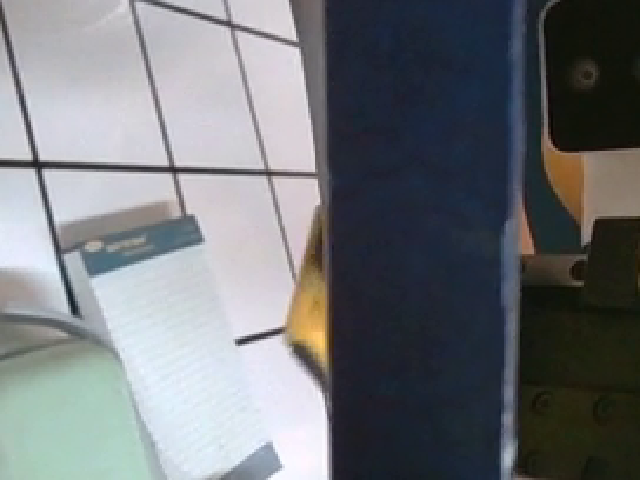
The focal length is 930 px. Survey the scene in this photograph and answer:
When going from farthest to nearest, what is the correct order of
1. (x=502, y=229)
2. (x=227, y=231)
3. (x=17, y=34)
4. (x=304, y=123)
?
(x=304, y=123)
(x=227, y=231)
(x=17, y=34)
(x=502, y=229)

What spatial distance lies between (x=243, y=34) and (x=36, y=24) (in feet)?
0.64

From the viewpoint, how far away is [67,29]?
0.47 meters

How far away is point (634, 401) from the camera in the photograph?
213 mm

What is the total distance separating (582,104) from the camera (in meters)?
0.24

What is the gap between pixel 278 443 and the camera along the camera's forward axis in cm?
53.6

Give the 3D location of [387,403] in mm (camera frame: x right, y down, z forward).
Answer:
(4, 9, 49)

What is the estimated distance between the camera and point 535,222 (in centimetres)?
70.1

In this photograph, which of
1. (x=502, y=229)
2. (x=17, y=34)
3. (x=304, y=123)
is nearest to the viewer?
(x=502, y=229)

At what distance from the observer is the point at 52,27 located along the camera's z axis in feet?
1.53

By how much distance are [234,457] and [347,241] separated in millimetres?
460

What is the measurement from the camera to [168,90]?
53.7 centimetres

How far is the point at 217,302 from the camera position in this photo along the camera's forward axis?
0.52 m

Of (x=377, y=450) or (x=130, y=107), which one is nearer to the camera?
(x=377, y=450)

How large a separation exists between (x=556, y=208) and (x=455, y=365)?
2.192 ft

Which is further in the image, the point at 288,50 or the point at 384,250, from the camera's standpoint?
the point at 288,50

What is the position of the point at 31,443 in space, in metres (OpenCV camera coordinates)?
(-0.100, 0.071, 0.333)

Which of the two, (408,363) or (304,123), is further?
(304,123)

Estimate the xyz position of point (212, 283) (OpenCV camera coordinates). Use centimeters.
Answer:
(-5.7, 2.4, 51.5)

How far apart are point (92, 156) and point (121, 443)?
16.0 centimetres

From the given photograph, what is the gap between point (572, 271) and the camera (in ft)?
0.79

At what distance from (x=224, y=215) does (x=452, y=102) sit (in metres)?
0.51

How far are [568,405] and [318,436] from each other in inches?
14.46
